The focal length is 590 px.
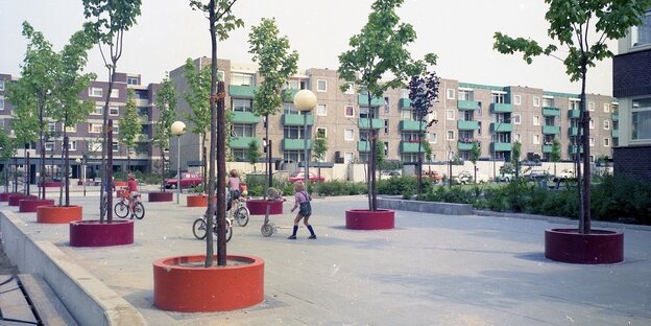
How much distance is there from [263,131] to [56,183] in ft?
81.0

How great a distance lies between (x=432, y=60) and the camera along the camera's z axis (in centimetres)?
1894

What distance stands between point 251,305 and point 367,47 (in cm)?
1178

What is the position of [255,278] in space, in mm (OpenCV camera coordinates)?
(-783, 1283, 6586)

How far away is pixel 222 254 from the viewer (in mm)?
6738

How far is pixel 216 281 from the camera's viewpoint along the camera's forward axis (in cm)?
631

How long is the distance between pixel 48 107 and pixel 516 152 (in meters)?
64.7

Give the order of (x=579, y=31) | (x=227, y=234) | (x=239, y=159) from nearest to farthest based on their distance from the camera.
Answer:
(x=579, y=31) < (x=227, y=234) < (x=239, y=159)

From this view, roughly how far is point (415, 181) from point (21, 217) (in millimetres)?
21257

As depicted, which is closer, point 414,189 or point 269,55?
point 269,55

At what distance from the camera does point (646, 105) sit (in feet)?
64.5

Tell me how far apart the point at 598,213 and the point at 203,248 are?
11.0m

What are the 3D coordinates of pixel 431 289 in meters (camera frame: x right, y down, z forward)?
(1.34, 1.60, 7.49)

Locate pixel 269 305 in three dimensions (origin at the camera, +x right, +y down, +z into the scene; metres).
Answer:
(-0.62, 1.59, 6.62)

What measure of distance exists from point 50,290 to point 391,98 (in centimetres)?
7064

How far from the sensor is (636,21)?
392 inches

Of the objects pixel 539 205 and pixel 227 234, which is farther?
pixel 539 205

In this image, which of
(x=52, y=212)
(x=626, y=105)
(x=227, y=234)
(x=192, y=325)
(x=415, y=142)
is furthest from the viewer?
(x=415, y=142)

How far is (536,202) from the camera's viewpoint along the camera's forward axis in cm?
1914

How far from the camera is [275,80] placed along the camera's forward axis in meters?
23.3

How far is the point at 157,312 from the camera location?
20.7 feet

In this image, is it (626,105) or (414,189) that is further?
(414,189)

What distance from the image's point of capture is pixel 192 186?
48.4 meters
